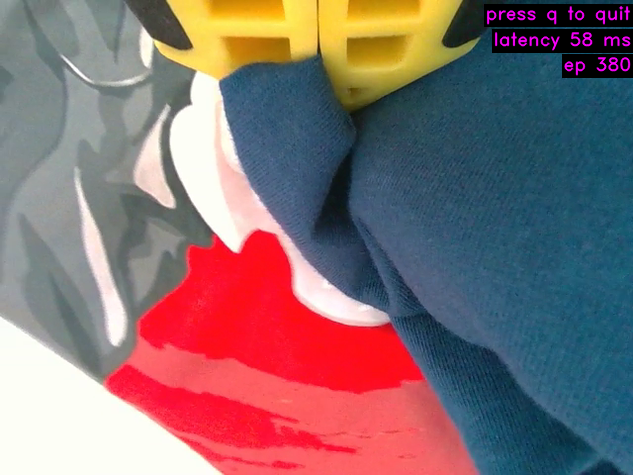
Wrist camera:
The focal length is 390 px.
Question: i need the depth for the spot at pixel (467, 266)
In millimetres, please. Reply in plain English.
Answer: Close to 65 millimeters.

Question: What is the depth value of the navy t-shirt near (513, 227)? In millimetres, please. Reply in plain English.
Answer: Depth: 63 millimeters.

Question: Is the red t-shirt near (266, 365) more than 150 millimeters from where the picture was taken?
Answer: no

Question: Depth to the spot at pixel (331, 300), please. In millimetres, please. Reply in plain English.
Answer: Around 99 millimeters.

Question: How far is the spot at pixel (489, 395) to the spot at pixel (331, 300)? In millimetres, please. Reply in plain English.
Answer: Straight line: 41 millimeters.

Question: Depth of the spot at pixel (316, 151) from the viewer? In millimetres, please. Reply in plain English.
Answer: Depth: 71 millimeters.

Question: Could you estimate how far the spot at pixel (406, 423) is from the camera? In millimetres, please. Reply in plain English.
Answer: Approximately 100 millimeters.

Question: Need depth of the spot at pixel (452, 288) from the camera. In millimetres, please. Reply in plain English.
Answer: The camera is 69 millimeters from the spot at pixel (452, 288).

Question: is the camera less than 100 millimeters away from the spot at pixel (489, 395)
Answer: yes

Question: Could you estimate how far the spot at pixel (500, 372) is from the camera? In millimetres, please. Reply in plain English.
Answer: The spot at pixel (500, 372) sits about 83 millimeters away.

